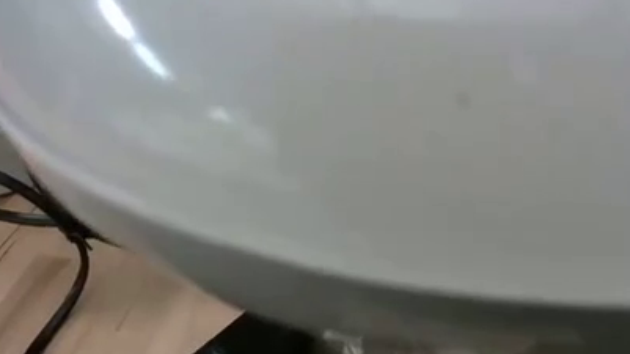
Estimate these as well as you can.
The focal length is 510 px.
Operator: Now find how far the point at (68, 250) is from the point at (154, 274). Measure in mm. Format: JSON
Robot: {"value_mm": 47}
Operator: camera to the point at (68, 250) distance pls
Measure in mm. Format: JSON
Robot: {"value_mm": 242}
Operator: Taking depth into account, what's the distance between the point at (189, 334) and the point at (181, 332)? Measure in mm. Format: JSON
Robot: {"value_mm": 3}
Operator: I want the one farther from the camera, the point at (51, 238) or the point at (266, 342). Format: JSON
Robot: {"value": "point at (51, 238)"}
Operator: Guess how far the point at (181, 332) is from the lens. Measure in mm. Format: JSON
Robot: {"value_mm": 204}
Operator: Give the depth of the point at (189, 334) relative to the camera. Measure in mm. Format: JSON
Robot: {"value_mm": 204}
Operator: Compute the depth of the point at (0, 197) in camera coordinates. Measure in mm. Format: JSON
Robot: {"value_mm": 271}
